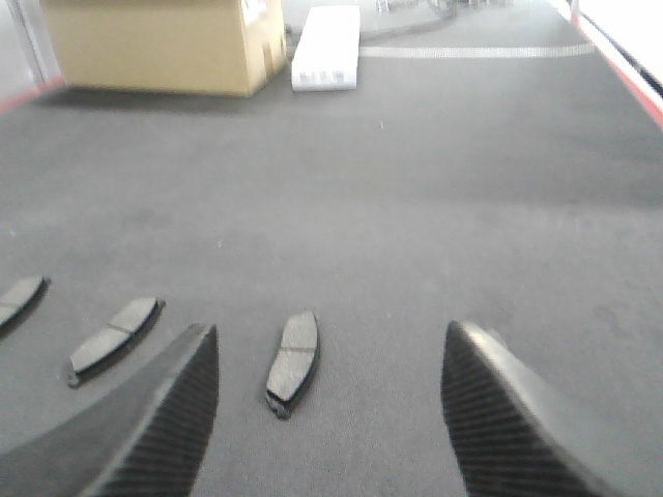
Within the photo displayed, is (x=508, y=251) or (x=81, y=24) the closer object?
(x=508, y=251)

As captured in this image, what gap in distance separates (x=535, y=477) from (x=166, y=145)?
894mm

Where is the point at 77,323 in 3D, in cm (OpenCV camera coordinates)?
(-25.6, 9.3, 52.1)

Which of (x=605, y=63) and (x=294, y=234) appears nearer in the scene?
(x=294, y=234)

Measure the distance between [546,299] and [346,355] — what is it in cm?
21.4

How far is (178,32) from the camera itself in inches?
41.26

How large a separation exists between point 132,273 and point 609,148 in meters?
0.715

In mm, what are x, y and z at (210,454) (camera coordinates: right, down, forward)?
(-91, 170, 391)

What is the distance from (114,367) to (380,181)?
433mm

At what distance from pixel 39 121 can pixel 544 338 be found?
3.296ft

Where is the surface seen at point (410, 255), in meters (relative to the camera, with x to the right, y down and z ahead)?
(0.093, 0.027, 0.589)

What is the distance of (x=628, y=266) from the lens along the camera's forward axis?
55.4cm

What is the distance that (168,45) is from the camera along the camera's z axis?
1.069 meters

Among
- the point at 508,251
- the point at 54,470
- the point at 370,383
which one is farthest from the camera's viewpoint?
the point at 508,251

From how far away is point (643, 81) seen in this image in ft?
3.455

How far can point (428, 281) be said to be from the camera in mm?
549

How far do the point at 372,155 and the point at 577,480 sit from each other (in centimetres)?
76.9

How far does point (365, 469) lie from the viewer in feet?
1.230

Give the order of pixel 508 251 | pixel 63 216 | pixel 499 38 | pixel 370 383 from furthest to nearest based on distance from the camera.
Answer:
pixel 499 38 > pixel 63 216 > pixel 508 251 > pixel 370 383

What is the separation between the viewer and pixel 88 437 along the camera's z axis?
0.079 meters

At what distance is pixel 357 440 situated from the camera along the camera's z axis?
0.394 meters

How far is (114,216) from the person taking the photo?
27.38 inches

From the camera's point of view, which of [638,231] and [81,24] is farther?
[81,24]
